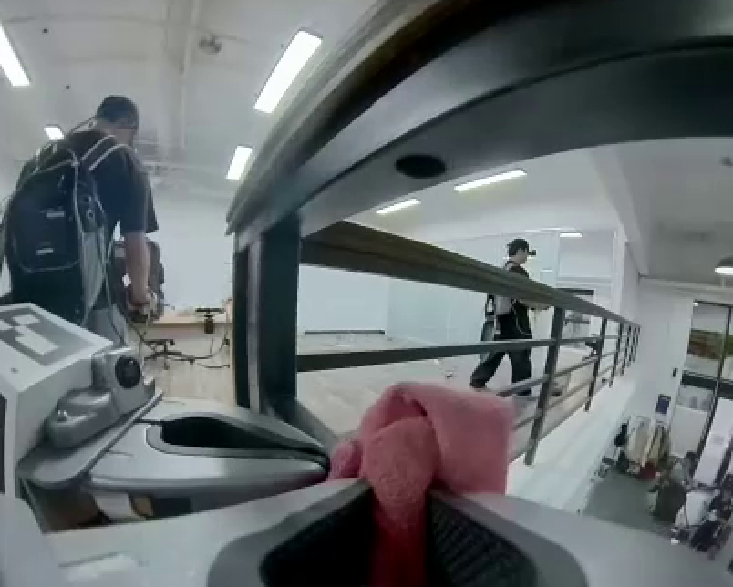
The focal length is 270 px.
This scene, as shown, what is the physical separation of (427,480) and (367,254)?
429 millimetres

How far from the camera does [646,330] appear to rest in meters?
4.02

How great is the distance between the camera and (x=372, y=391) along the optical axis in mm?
2568

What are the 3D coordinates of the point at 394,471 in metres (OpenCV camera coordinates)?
(0.009, 0.066, 0.088)

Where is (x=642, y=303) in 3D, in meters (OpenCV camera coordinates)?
(5.769, -0.052, 4.149)

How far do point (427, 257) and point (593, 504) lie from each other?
5070 millimetres

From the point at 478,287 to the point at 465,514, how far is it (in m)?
0.69

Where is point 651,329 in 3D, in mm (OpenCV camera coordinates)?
(5899, 474, 3928)

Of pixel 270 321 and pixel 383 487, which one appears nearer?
pixel 383 487

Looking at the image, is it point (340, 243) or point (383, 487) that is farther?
point (340, 243)

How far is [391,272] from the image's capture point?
0.54 meters

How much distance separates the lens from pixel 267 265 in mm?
254

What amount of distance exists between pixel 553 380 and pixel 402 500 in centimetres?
131.3

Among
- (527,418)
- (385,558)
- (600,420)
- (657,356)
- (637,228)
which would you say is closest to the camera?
(385,558)

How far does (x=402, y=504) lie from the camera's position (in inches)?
3.29

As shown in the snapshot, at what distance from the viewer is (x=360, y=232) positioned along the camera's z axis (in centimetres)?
46.9

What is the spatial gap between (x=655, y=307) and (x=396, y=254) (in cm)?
678.9

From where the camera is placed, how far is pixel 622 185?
1.69 m

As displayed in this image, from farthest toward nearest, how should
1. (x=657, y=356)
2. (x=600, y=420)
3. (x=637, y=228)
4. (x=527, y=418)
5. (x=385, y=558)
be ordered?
1. (x=657, y=356)
2. (x=637, y=228)
3. (x=600, y=420)
4. (x=527, y=418)
5. (x=385, y=558)

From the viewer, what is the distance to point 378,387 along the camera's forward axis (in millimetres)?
2675

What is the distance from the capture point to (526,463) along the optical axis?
1039 mm

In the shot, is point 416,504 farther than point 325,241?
No

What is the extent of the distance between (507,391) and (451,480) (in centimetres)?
88.8
